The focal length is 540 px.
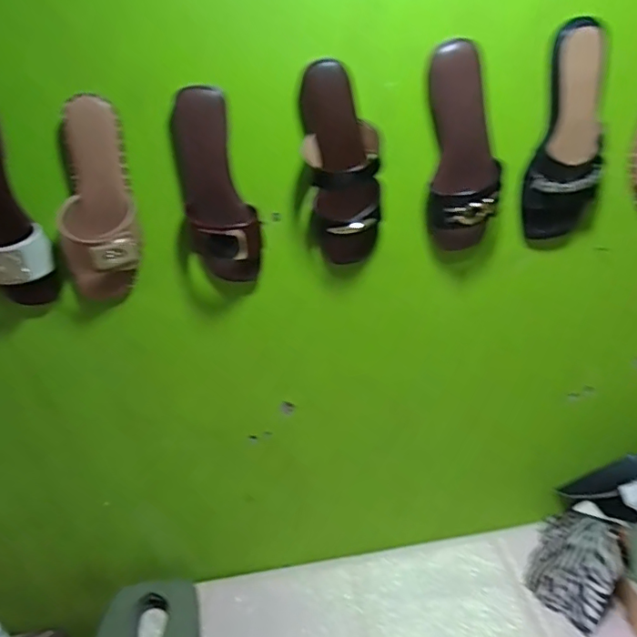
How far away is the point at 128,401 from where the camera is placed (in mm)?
865

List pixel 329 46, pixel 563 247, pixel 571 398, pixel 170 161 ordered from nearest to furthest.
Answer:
pixel 329 46
pixel 170 161
pixel 563 247
pixel 571 398

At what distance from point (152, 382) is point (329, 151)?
450 mm

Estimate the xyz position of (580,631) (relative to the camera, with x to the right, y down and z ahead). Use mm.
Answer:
(387, 463, 800)

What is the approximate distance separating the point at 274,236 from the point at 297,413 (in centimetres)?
30.6

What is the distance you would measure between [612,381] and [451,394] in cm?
25.2

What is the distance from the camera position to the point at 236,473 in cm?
88.6

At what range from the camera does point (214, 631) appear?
85.5 cm

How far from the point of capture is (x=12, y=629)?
3.017 ft

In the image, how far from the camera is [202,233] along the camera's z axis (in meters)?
0.62

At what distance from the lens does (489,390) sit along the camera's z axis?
34.31 inches

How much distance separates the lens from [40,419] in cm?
85.0

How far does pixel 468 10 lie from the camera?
0.58 m

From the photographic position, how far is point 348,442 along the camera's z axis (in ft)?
2.95

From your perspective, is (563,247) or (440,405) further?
(440,405)

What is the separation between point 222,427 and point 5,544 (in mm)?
431

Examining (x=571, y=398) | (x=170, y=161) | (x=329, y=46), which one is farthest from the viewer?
(x=571, y=398)

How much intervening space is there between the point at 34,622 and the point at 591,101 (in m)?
1.16

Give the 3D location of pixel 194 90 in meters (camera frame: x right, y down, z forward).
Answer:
(-0.131, -0.240, 0.568)

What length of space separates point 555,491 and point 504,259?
1.529 feet

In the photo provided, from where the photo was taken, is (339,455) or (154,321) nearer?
(154,321)

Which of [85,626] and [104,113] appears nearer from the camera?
[104,113]

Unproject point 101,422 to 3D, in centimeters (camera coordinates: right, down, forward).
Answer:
(-35.4, 17.0, 88.2)
